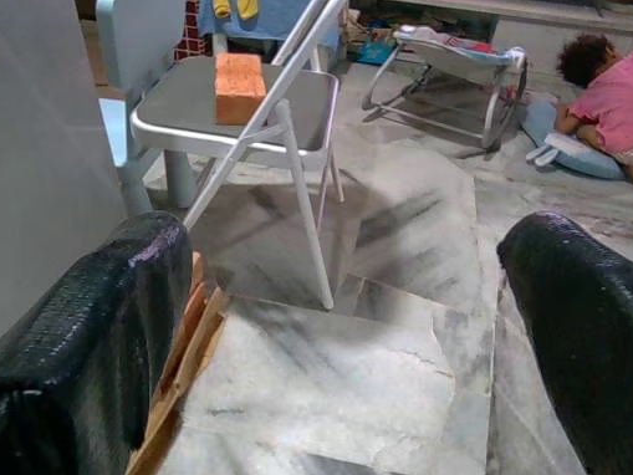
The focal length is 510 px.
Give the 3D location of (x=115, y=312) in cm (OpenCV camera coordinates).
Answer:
(-2.7, 1.0, 6.7)

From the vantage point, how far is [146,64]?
98.9 cm

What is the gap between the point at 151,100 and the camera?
3.245 ft

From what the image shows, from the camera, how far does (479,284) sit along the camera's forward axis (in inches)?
49.19

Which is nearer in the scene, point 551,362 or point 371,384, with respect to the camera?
point 551,362

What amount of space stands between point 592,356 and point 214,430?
37.29 inches

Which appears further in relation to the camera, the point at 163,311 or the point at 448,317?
the point at 448,317

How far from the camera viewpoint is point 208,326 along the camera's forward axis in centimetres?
103.9

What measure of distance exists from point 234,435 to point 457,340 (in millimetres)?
509

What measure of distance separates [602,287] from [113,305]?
0.07 metres

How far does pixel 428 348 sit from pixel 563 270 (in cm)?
105.7

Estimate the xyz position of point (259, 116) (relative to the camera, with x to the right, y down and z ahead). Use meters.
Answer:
(-0.098, -0.207, 0.849)

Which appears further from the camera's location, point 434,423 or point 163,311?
point 434,423

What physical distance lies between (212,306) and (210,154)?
1.048 feet

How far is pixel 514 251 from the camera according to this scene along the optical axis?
0.335ft

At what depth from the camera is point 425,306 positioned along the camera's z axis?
1186mm

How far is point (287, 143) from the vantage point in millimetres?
880

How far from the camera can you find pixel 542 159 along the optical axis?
1.67 metres

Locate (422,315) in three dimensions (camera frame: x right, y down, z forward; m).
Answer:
(0.238, 0.175, 1.162)

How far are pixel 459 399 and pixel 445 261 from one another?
0.39 meters

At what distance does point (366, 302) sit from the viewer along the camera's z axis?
118.1 centimetres
